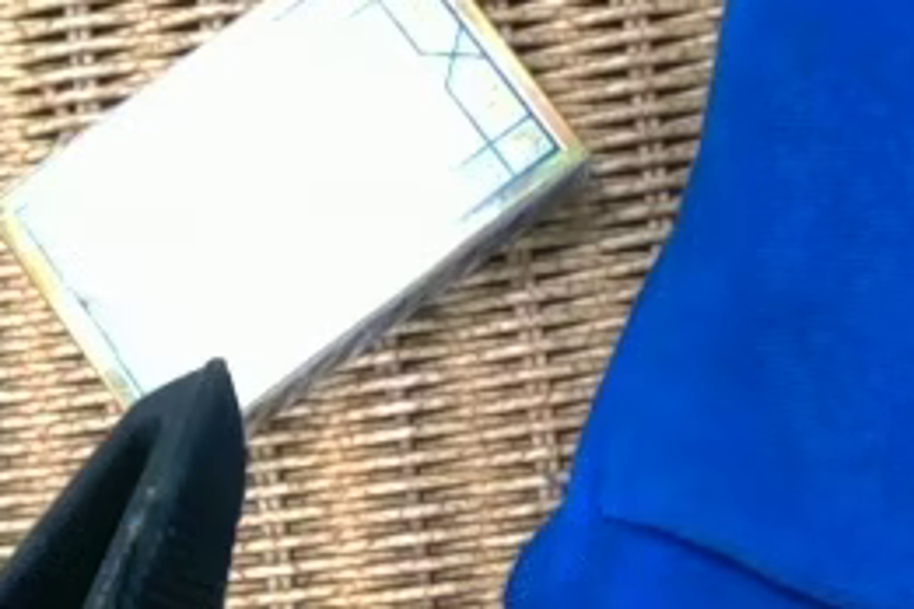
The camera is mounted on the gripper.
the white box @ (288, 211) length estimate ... 97 mm
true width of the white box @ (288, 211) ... 64 mm
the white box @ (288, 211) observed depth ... 212 mm
